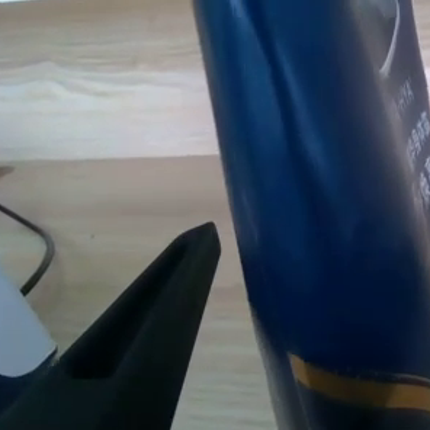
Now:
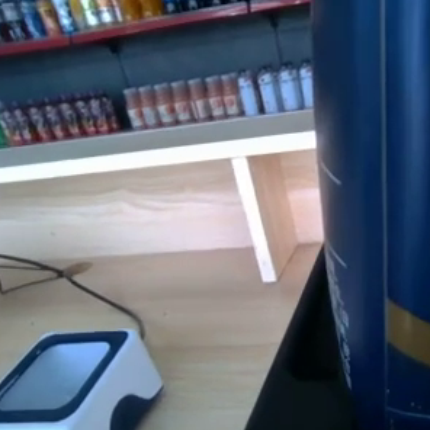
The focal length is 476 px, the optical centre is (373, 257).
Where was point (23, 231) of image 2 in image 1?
out of view
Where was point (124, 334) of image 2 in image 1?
out of view
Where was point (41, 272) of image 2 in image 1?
out of view
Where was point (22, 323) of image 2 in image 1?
out of view
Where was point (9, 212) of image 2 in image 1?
out of view
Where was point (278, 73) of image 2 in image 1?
out of view
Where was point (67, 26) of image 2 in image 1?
out of view
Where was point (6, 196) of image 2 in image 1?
out of view
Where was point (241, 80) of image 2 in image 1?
out of view
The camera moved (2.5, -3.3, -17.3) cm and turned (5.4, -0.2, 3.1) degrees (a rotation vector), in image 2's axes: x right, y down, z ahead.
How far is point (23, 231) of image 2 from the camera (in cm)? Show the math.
Same point in image 1: out of view, so can't triangulate
Depth ≈ 65.3 cm
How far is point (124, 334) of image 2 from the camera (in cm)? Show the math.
Same point in image 1: out of view, so can't triangulate
Depth ≈ 37.2 cm
